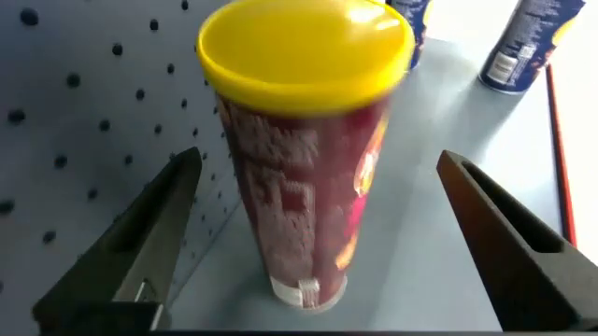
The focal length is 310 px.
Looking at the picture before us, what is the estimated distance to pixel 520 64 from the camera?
1.241 feet

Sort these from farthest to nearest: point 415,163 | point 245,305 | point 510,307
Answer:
point 415,163 → point 245,305 → point 510,307

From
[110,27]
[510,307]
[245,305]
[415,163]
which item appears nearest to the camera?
[510,307]

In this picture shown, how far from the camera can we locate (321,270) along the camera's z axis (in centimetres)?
18.0

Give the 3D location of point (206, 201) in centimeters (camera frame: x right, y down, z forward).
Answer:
(-7.7, 2.3, 25.6)

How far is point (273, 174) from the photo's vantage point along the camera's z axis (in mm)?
116

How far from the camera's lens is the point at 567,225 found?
0.28 metres

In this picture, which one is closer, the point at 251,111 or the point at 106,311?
the point at 106,311

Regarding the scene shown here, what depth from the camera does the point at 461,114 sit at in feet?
1.27

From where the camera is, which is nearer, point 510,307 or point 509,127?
point 510,307

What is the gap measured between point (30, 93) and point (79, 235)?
77 millimetres

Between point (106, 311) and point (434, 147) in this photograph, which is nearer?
point (106, 311)

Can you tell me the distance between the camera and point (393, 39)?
9.7cm

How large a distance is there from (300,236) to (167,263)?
0.223 ft

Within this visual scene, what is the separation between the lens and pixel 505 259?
0.09m

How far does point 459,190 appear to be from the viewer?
0.11 meters

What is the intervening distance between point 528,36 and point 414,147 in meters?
0.18

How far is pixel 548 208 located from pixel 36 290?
0.39 m

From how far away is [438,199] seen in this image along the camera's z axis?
308mm

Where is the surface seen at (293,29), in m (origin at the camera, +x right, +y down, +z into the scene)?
(-0.002, -0.048, 0.103)

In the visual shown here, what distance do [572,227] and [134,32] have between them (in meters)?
0.38

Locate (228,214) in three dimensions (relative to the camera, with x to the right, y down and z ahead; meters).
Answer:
(-0.069, 0.040, 0.302)

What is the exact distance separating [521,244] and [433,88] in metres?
0.39
